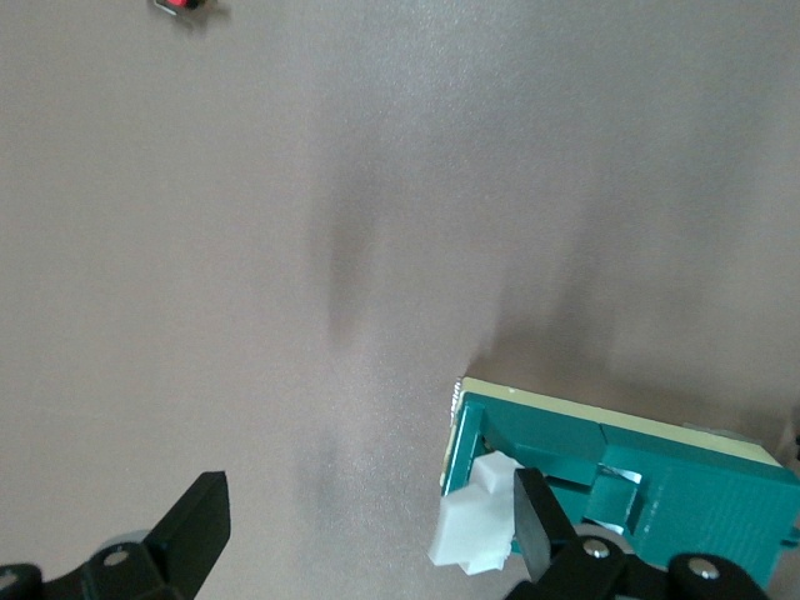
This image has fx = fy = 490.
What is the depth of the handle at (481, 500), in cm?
16.1
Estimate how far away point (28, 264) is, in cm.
22.7
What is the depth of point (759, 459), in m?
0.171
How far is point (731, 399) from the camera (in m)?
0.185
